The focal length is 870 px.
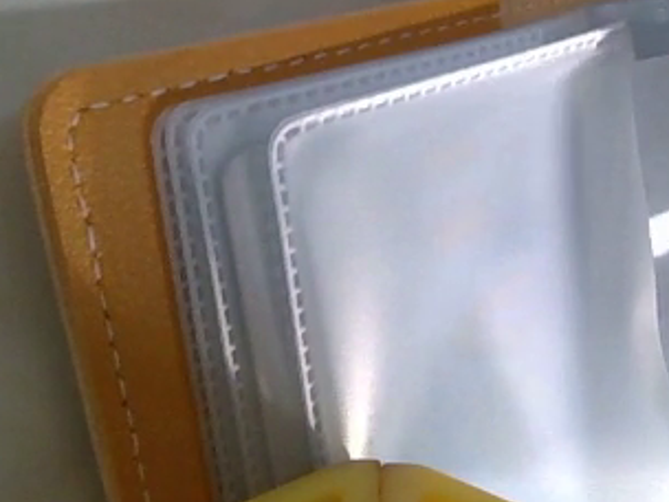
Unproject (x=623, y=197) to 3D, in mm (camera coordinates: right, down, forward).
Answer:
(36, -7, 106)

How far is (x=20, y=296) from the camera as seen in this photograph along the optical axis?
82mm

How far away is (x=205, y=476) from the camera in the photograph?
87 millimetres

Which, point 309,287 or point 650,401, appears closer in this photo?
point 309,287

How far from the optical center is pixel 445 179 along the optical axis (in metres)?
0.091

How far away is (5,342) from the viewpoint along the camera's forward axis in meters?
0.082

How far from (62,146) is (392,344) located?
0.039 metres

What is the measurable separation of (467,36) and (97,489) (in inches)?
2.41

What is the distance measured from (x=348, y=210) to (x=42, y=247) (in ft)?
0.095

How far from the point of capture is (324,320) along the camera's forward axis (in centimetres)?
8.6

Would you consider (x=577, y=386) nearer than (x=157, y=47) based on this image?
No

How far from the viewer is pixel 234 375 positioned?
8.5 centimetres

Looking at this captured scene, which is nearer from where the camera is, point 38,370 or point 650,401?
point 38,370

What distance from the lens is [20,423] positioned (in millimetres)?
84

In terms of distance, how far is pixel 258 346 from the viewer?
8.5 cm

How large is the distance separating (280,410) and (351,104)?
0.101ft

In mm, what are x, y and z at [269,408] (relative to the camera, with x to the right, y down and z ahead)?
(-6, 15, 87)

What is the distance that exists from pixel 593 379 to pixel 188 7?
6.7cm

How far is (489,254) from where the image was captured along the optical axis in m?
0.097

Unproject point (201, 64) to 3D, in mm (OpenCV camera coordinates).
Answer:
(-13, -18, 82)
